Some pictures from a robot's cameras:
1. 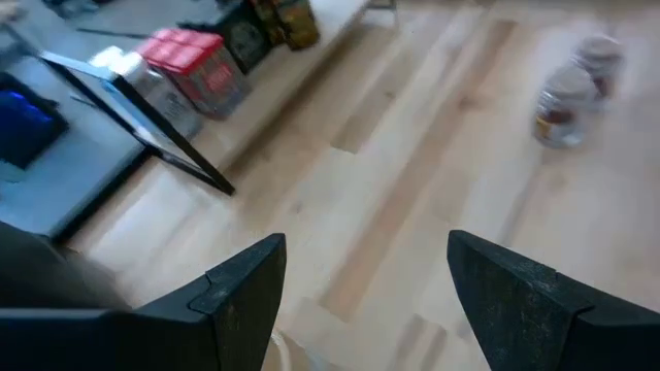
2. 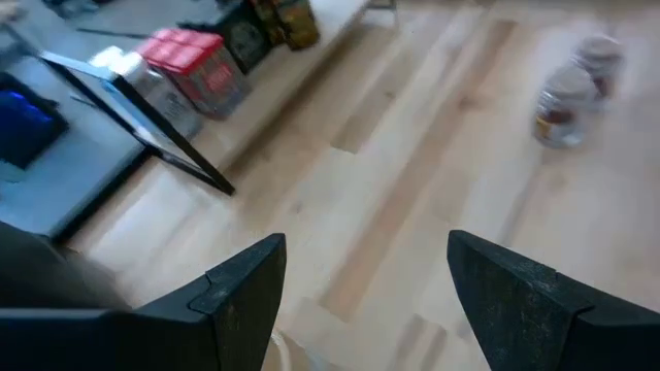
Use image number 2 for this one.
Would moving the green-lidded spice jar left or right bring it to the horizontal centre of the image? Left
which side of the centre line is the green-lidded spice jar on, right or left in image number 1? Right
